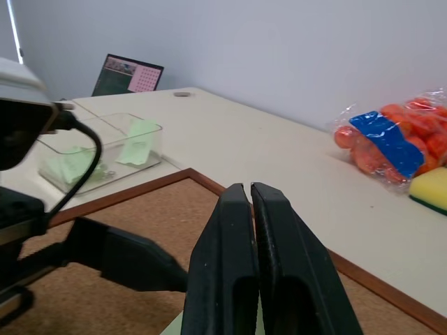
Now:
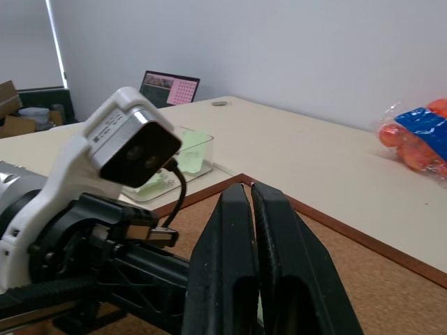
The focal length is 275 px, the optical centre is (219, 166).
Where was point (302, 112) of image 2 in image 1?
[265, 108]
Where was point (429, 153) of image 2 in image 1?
[379, 156]
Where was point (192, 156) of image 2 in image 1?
[139, 147]
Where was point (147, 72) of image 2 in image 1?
[108, 55]
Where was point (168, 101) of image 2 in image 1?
[129, 88]
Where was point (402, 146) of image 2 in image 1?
[355, 148]
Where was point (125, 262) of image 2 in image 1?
on the gripper
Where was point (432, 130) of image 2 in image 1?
[382, 134]
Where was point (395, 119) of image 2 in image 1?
[350, 121]
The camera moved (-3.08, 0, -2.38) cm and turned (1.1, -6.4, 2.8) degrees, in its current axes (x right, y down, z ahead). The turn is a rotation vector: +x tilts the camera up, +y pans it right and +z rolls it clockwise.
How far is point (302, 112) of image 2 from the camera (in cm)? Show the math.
Match in image 1: (265, 108)
Lens distortion: small
Without the rotation = (265, 108) rotated by (-1.1, 6.4, -2.8) degrees = (294, 109)
Shift in x = 294 − 302 = -8 px, too small to triangulate
Depth ≈ 74.2 cm
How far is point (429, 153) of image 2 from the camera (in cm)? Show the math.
Match in image 1: (379, 156)
Lens distortion: small
Without the rotation = (379, 156) rotated by (-1.1, 6.4, -2.8) degrees = (422, 152)
Shift in x = 422 − 429 = -7 px, too small to triangulate
Depth ≈ 41.4 cm
